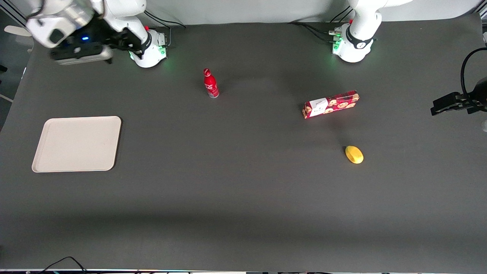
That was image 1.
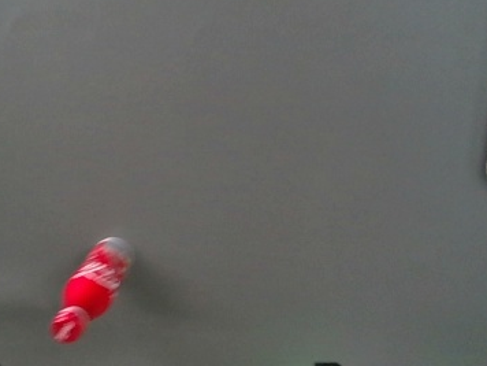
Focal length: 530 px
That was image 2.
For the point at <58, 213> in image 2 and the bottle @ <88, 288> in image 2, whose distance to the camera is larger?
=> The point at <58, 213> in image 2 is the farther one.
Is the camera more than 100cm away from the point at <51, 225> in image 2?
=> no
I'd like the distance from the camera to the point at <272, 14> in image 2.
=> It's 55.6cm away.
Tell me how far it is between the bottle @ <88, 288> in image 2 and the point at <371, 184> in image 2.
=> Somewhere around 32.4cm.
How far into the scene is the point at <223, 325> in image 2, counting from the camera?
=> Somewhere near 63.9cm.
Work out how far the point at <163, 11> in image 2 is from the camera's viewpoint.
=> About 55.2cm from the camera.
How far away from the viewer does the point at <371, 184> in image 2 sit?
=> Maybe 60.0cm.
